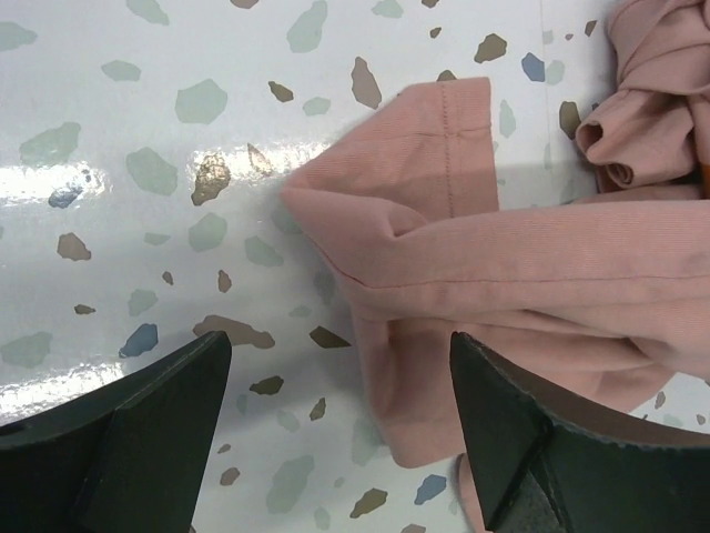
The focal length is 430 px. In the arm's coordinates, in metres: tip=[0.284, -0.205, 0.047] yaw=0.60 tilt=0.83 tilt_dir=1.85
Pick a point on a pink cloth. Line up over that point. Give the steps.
Pink cloth: at (590, 291)
Going straight down, the gripper lands at: (314, 323)
Gap right in the picture ≈ 0.079 m
Gap up in the picture ≈ 0.018 m
Picture right, in the arm's axes = (cos(yaw), sin(yaw)) = (cos(0.60), sin(0.60)) = (0.825, 0.565)
Picture up, in the arm's axes = (-sin(yaw), cos(yaw)) = (-0.565, 0.825)
Move = gap right × picture right + gap up × picture up = 0.079 × (0.825, 0.565) + 0.018 × (-0.565, 0.825) = (0.055, 0.059) m
Target = tip + move = (0.284, -0.205) + (0.055, 0.059) = (0.339, -0.146) m
Distance to move = √(0.055² + 0.059²) = 0.081 m
Lined up before moving (within 0.02 m)? 0.081 ≥ 0.02, so no
